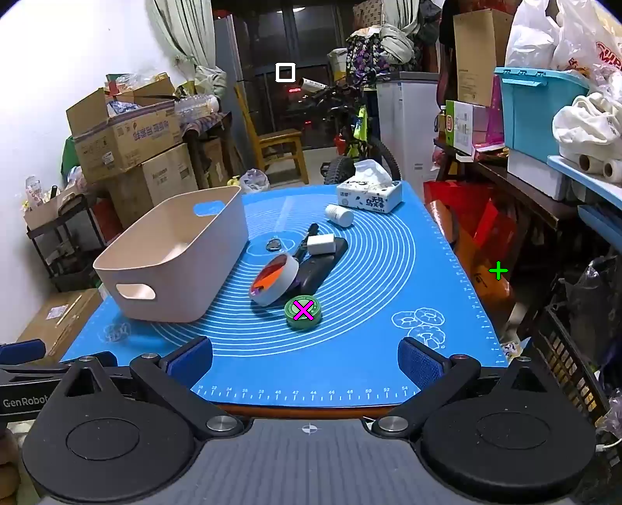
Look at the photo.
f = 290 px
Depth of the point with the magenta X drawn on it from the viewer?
The depth of the point with the magenta X drawn on it is 14.9 inches.

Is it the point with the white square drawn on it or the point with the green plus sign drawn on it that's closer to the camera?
The point with the white square drawn on it and the point with the green plus sign drawn on it differ in depth, and the closer of them is the point with the green plus sign drawn on it.

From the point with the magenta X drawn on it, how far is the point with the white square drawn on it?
Taking depth into account, the point with the magenta X drawn on it and the point with the white square drawn on it are 128.3 inches apart.

